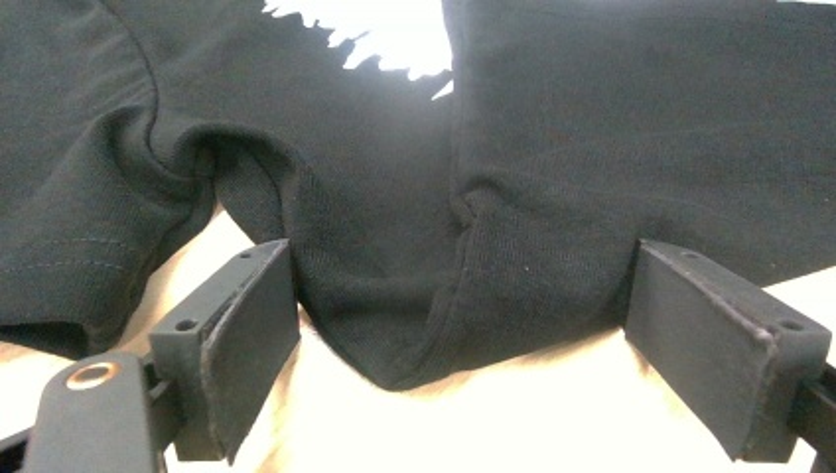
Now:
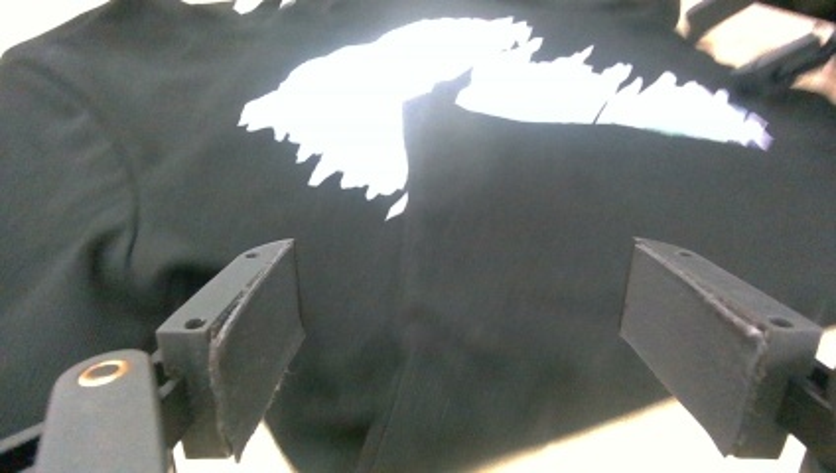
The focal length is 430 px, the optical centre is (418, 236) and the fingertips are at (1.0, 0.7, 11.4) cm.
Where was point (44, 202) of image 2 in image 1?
[61, 95]
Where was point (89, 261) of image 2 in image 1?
[106, 139]
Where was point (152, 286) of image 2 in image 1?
[176, 165]
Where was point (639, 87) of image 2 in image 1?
out of view
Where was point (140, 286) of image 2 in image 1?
[163, 165]
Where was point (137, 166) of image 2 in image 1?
[154, 56]
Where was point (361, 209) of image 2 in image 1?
[404, 90]
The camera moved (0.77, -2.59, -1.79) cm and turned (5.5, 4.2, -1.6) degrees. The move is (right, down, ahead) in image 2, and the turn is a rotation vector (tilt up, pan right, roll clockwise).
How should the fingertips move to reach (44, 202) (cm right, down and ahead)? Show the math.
Same point in image 1: (61, 95)
Lens distortion: small
With the camera's turn undone = (61, 95) rotated by (-5.5, -4.2, 1.6) degrees = (20, 121)
Parallax in y = 121 - 202 = -81 px
Pixels from centre = 121 - 236 = -115 px
Depth = (focal length * move down - pixels from centre * move ahead) / parallax = (430 * (-2.59) - (-115) * (-1.79)) / (-81) = (-1113.7 - 205.85) / (-81) = -1319.55 / (-81) = 16.3 cm
Right of the camera: about -14.4 cm
Down from the camera: about -1.3 cm
Offset = (right, down, depth) - fingertips = (-14.4, -1.3, 16.3) - (1.0, 0.7, 11.4) = (-15.4, -2.0, 4.9) cm
Would closing now pinch that exact spot? no
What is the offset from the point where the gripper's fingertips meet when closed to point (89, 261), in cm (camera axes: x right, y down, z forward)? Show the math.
Same point in image 1: (106, 139)
Lens distortion: small
With the camera's turn undone = (106, 139) rotated by (-5.5, -4.2, 1.6) degrees = (64, 168)
Parallax in y = 168 - 261 = -93 px
Pixels from centre = 168 - 236 = -68 px
Depth = (focal length * move down - pixels from centre * move ahead) / parallax = (430 * (-2.59) - (-68) * (-1.79)) / (-93) = (-1113.7 - 121.72) / (-93) = -1235.42 / (-93) = 13.3 cm
Right of the camera = (x - centre x) * depth / focal length = (89 - 418) * 13.3 / 430 = -10.2 cm
Down from the camera = (y - centre y) * depth / focal length = (261 - 236) * 13.3 / 430 = 0.8 cm
Offset = (right, down, depth) - fingertips = (-10.2, 0.8, 13.3) - (1.0, 0.7, 11.4) = (-11.2, 0.1, 1.9) cm
Would closing now pinch that exact spot? no
